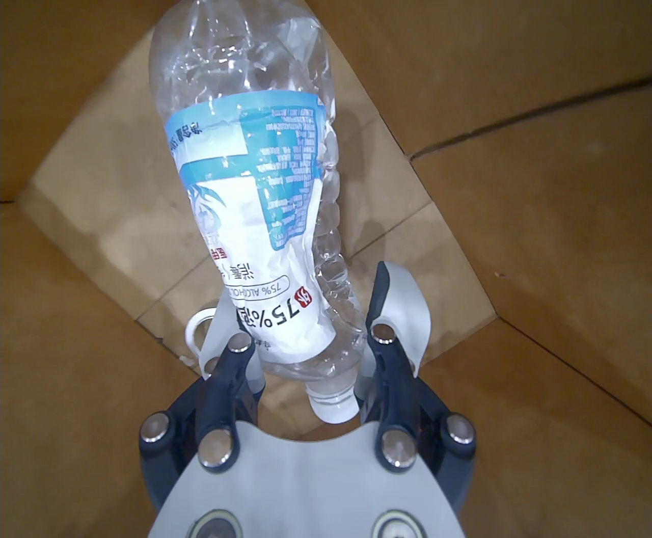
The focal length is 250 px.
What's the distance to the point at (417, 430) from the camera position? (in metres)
0.064 metres
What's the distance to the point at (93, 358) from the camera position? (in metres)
0.150 metres
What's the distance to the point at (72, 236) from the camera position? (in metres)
0.165 metres
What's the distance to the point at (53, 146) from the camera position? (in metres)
0.145 metres
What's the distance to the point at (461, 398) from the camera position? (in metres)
0.163 metres
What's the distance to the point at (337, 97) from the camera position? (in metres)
0.143 metres
